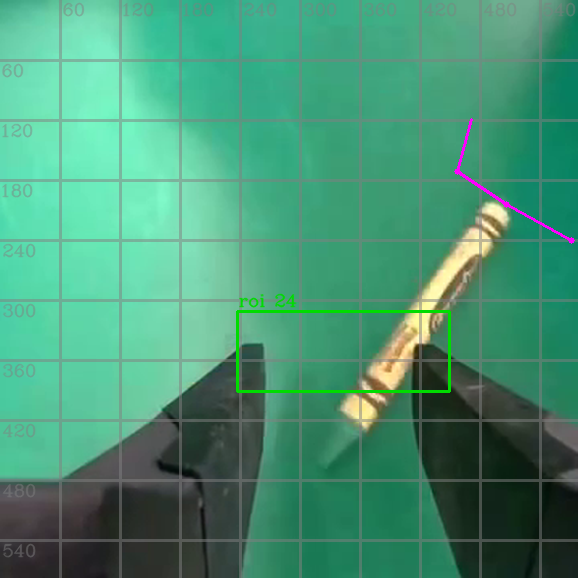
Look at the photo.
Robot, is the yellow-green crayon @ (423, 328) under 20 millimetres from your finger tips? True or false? False.
